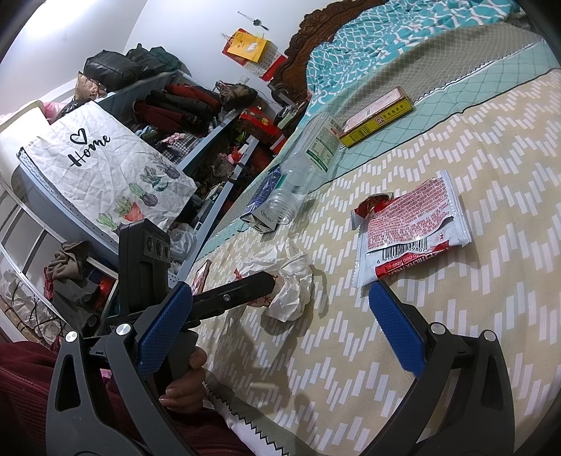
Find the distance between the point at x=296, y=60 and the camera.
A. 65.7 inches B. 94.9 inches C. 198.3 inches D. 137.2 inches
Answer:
A.
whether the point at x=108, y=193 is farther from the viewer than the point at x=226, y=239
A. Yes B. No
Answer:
A.
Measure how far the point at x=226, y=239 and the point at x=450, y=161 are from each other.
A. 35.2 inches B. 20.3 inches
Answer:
B.
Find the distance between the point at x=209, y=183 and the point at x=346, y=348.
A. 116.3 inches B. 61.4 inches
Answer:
B.
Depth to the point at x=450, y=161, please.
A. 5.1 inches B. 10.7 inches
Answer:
A.
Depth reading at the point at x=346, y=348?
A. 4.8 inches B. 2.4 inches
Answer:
A.
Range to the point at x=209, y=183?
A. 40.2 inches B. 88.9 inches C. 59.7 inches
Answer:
C.
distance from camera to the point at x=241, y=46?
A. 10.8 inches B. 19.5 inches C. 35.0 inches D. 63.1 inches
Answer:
D.
